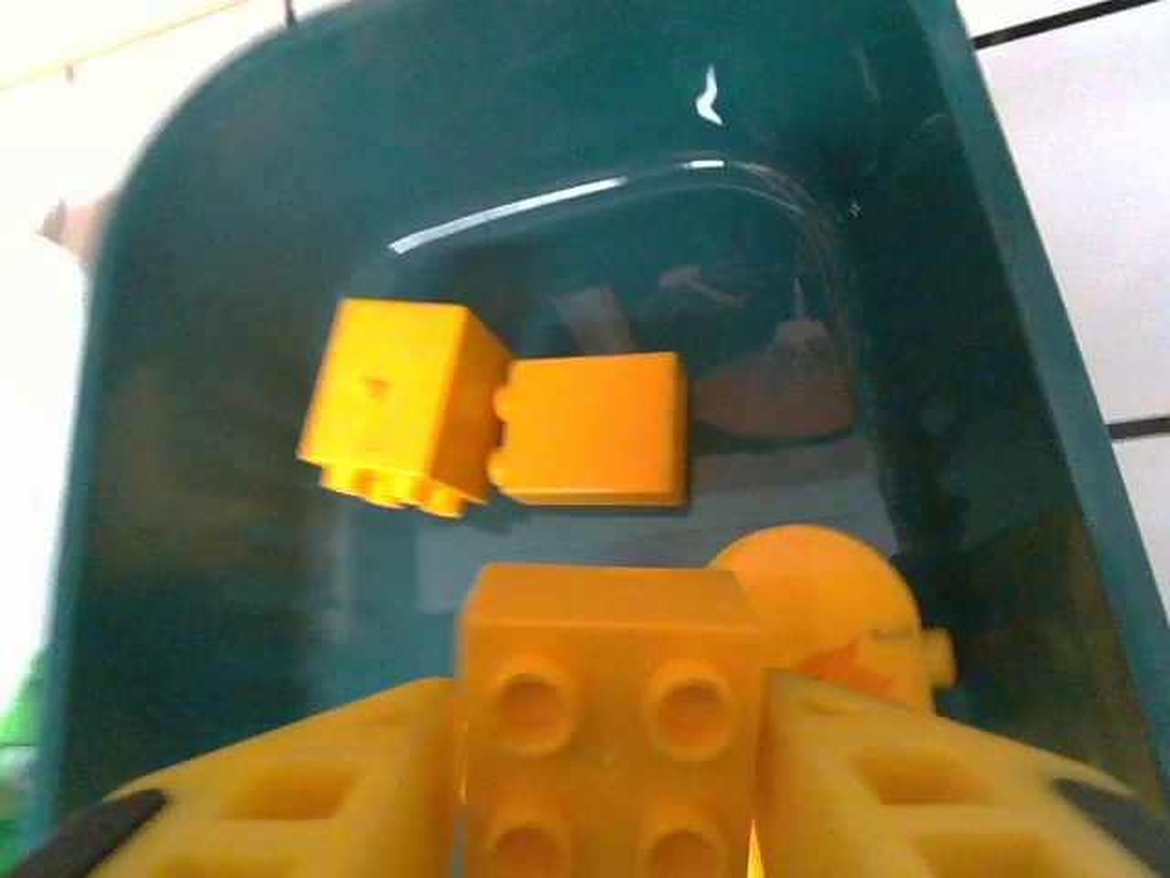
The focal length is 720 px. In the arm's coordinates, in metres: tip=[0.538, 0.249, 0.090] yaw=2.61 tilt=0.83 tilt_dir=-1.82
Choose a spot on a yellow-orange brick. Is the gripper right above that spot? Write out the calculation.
Yellow-orange brick: at (607, 723)
Where the gripper would land: (600, 713)
Error right in the image ≈ 0.005 m
Error up in the image ≈ -0.001 m
Image right, in the arm's axes = (cos(yaw), sin(yaw)) = (cos(2.61), sin(2.61)) = (-0.862, 0.507)
Image up, in the arm's axes = (-sin(yaw), cos(yaw)) = (-0.507, -0.862)
Move = error right × image right + error up × image up = 0.005 × (-0.862, 0.507) + (-0.001) × (-0.507, -0.862) = (-0.004, 0.003) m
Goal = tip + move = (0.538, 0.249) + (-0.004, 0.003) = (0.534, 0.252) m
Length of the move = √((-0.004)² + 0.003²) = 0.005 m
Lined up (within 0.02 m)? 0.005 < 0.02, so yes
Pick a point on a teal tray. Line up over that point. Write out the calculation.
Teal tray: at (222, 330)
Where the gripper would land: (600, 713)
Error right in the image ≈ -0.093 m
Error up in the image ≈ 0.082 m
Image right, in the arm's axes = (cos(yaw), sin(yaw)) = (cos(2.61), sin(2.61)) = (-0.862, 0.507)
Image up, in the arm's axes = (-sin(yaw), cos(yaw)) = (-0.507, -0.862)
Move = error right × image right + error up × image up = -0.093 × (-0.862, 0.507) + 0.082 × (-0.507, -0.862) = (0.039, -0.118) m
Goal = tip + move = (0.538, 0.249) + (0.039, -0.118) = (0.577, 0.131) m
Length of the move = √(0.039² + (-0.118)²) = 0.124 m
Lined up before the move (within 0.02 m)? 0.124 ≥ 0.02, so no
